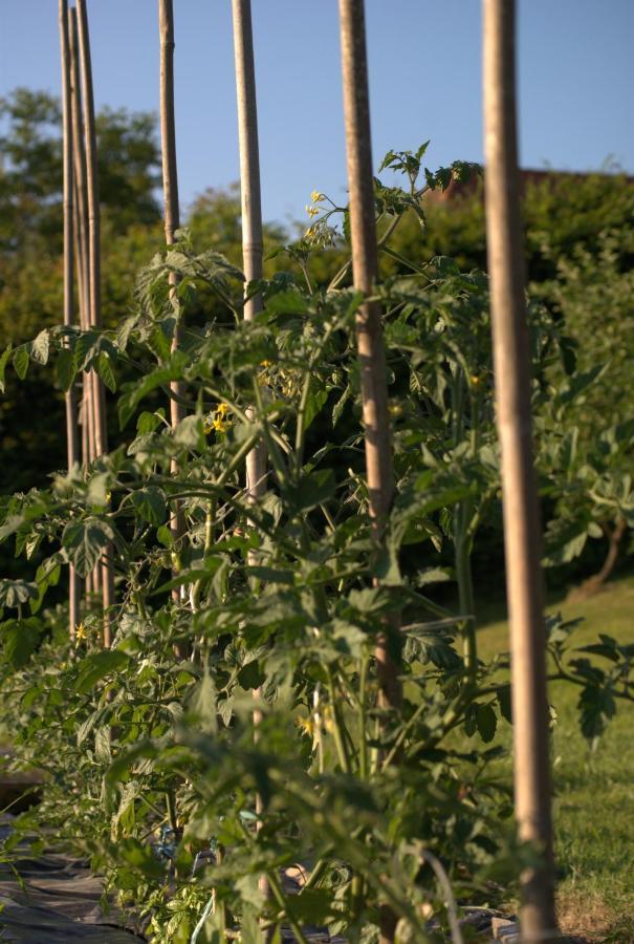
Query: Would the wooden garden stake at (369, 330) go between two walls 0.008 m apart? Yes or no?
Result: No
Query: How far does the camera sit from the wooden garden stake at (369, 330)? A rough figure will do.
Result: 1.9 m
